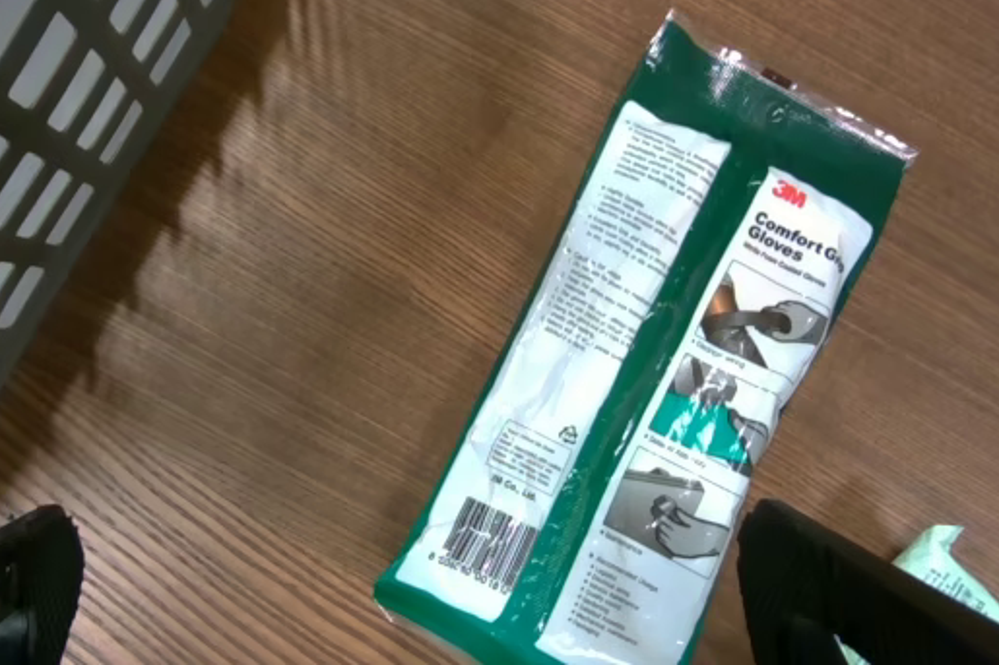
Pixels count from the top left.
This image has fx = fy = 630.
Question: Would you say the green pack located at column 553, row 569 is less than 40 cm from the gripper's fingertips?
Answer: Yes

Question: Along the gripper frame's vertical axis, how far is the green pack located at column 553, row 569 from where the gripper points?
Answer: 14.5 cm down

